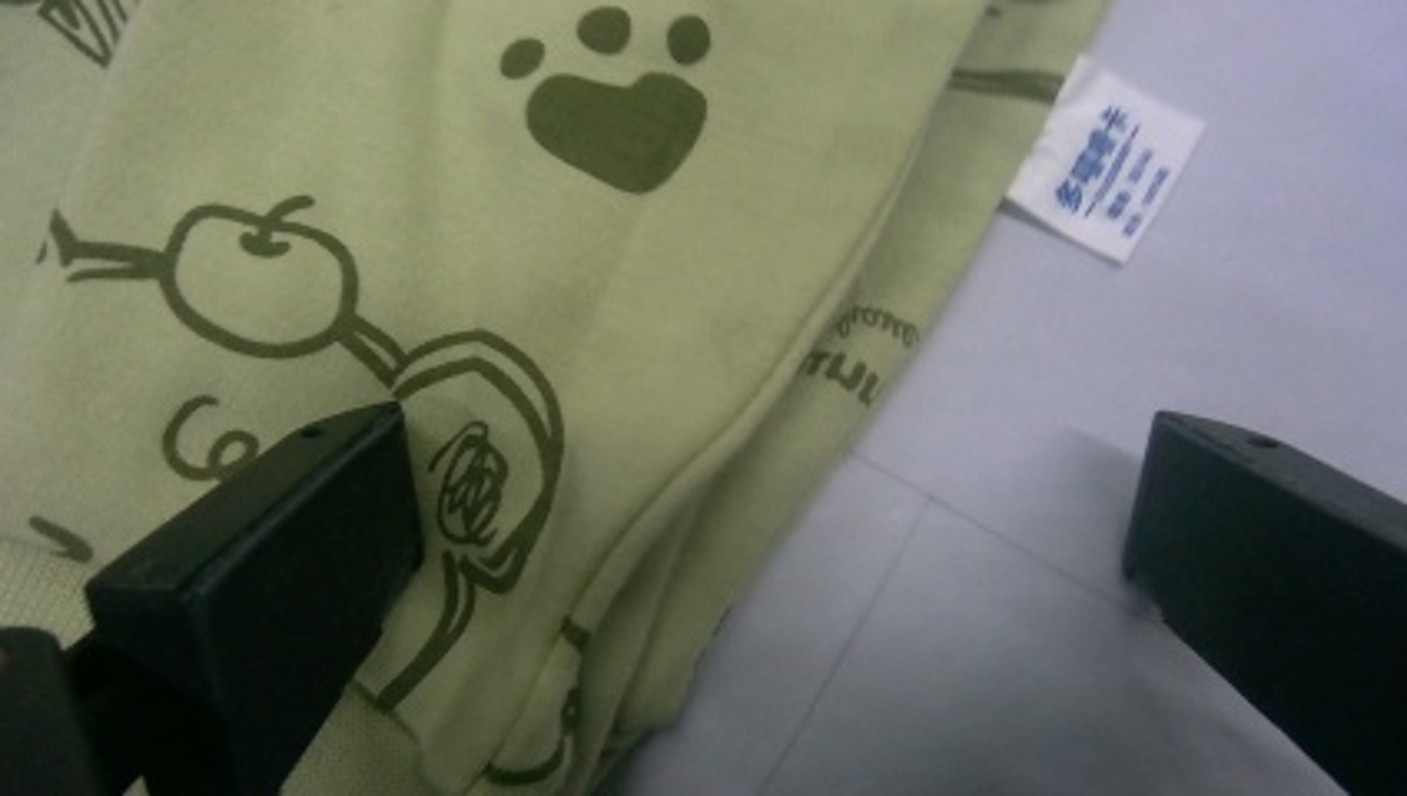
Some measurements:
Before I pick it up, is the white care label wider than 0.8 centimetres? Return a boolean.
true
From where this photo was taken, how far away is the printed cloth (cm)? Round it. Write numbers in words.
nine centimetres
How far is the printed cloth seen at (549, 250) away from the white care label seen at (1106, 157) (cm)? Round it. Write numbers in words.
eight centimetres
